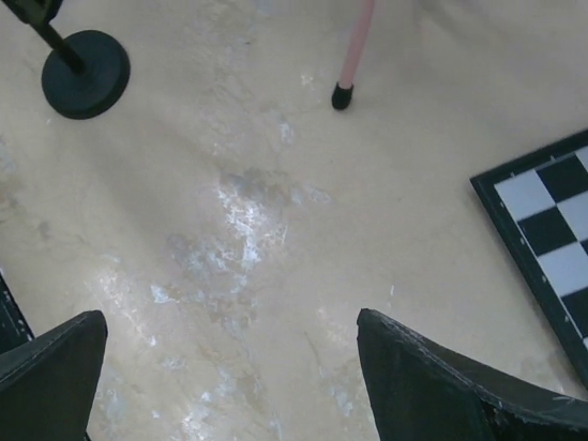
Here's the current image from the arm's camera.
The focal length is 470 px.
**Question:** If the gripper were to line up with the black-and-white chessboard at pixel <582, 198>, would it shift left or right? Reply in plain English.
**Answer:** To grasp the black-and-white chessboard at pixel <582, 198>, the jaws have to slide right.

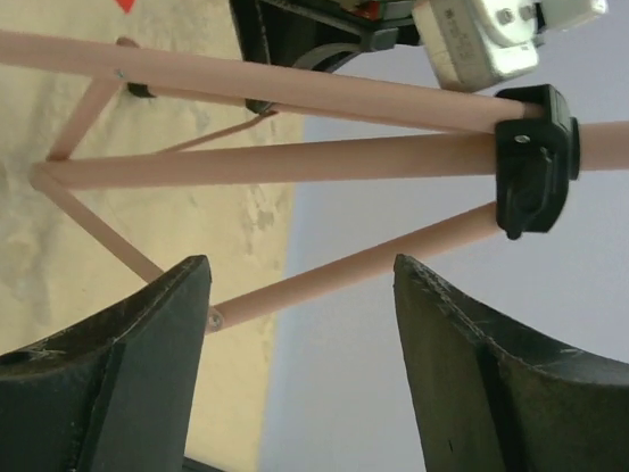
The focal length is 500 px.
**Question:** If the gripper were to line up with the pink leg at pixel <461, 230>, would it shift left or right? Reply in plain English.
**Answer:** To grasp the pink leg at pixel <461, 230>, the jaws have to slide right.

